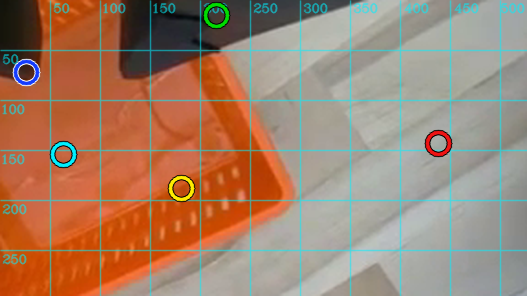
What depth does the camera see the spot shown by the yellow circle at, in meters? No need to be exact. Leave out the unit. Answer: 0.27
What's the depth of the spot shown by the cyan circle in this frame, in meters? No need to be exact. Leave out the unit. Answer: 0.27
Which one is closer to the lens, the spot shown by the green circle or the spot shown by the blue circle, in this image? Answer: spot shown by the green circle
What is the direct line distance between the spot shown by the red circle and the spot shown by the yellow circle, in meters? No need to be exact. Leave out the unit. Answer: 0.12
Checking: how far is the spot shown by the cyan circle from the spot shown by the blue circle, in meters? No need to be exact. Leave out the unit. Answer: 0.18
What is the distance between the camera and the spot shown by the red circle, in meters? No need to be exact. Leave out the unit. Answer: 0.28
